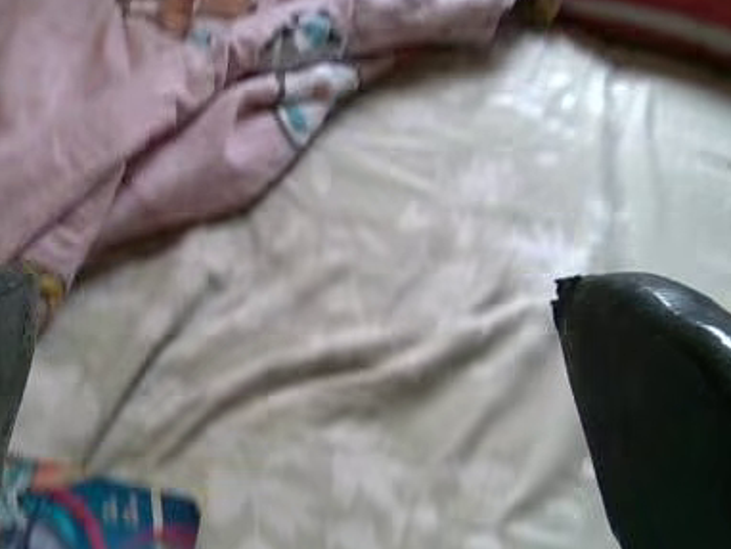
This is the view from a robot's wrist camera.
Ranking point (x=657, y=138) and point (x=18, y=138) by distance from the camera, which comes out farther?
A) point (x=18, y=138) B) point (x=657, y=138)
=> B
Next: depth of point (x=479, y=8) minus depth of point (x=676, y=421).
A) 18 inches B) 5 inches C) 10 inches D) 33 inches
=> D
What's the z-distance of point (x=155, y=236) from the camera?
A) 16 inches B) 23 inches
=> B
